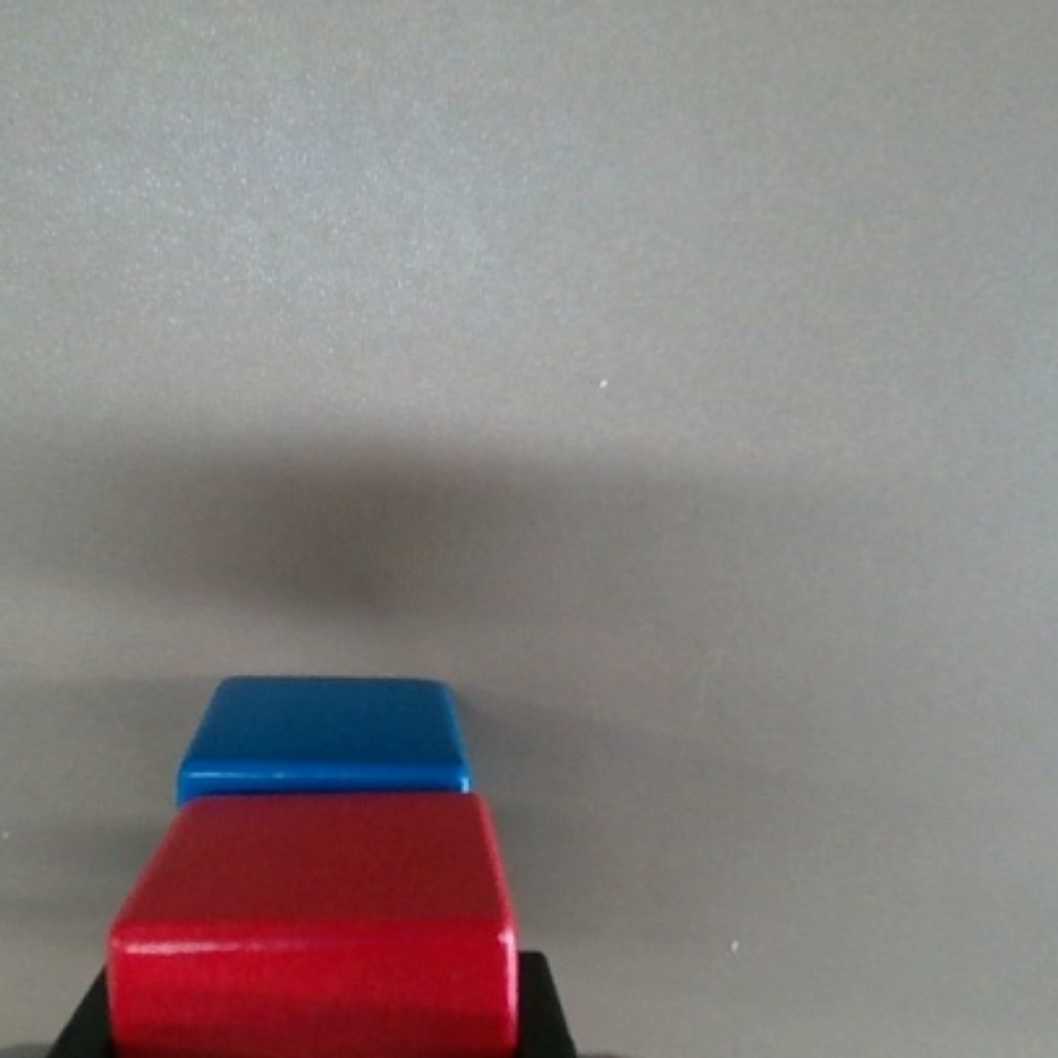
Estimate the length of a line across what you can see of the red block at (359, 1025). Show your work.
Physical size ~ 4.8 cm
Edge pixels: (113, 1025), (514, 1025)
Size in the image = 514 - 113 = 401 px
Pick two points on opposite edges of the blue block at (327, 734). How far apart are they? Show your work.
Physical size ~ 4.8 cm
Edge pixels: (192, 741), (459, 729)
Size in the image = sqrt((459 - 192)**2 + (741 - 729)**2) = 267 px
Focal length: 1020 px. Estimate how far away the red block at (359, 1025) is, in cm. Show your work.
Distance from the camera = focal length * physical size / size in the image = 1020 * 4.8 / 401 = 12.2 cm
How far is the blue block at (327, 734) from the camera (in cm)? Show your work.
Distance from the camera = focal length * physical size / size in the image = 1020 * 4.8 / 267 = 18.3 cm
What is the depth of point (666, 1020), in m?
0.240
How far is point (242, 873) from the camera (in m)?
0.134
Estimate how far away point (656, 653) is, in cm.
21.6
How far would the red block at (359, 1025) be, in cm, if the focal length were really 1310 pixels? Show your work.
Distance from the camera = focal length * physical size / size in the image = 1310 * 4.8 / 401 = 15.7 cm
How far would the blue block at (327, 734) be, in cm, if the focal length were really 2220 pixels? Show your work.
Distance from the camera = focal length * physical size / size in the image = 2220 * 4.8 / 267 = 39.9 cm
